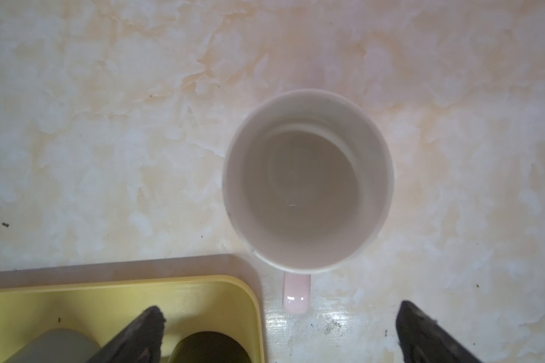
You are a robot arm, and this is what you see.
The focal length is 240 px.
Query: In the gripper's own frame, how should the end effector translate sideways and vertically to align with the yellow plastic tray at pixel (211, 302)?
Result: 2.5 inches left / 4.0 inches down
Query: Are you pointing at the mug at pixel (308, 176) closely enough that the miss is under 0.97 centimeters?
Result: No
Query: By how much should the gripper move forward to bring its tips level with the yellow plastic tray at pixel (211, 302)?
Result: ~3.4 inches
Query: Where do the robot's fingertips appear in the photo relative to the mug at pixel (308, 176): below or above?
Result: Below
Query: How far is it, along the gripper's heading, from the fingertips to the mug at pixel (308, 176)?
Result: ~5.1 inches
